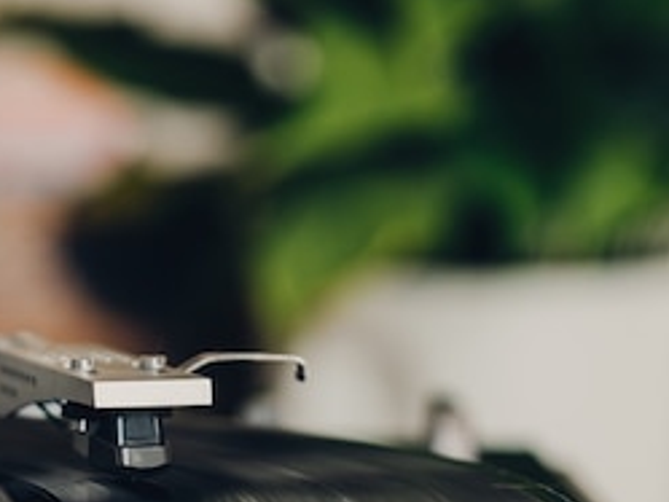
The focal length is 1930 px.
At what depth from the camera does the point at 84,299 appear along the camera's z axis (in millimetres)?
1629

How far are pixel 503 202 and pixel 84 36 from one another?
0.34 meters

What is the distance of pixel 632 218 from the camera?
1.37 metres

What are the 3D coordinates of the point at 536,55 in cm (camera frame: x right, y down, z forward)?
(14, -13, 132)

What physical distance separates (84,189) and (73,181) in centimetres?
13

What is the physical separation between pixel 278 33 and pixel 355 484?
1.15 metres

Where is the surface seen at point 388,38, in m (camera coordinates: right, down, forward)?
(0.04, -0.15, 1.33)

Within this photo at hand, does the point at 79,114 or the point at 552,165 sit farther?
the point at 79,114

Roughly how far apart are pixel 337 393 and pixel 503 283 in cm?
15

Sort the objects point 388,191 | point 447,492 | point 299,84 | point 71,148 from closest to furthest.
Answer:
point 447,492
point 388,191
point 299,84
point 71,148

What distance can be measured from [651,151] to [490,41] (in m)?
0.13

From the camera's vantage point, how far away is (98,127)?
1882 mm

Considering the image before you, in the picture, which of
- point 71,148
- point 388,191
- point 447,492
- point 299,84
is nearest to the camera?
point 447,492

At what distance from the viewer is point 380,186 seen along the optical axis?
1.26 meters

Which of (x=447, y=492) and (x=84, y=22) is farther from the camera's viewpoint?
(x=84, y=22)

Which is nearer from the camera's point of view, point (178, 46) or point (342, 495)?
point (342, 495)

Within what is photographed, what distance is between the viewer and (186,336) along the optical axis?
160cm

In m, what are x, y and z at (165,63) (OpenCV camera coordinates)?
(-0.13, -0.14, 1.43)

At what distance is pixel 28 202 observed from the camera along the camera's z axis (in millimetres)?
1740

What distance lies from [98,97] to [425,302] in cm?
73

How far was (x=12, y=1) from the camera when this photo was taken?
154 cm

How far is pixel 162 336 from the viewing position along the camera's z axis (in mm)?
1596

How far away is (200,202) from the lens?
155 cm
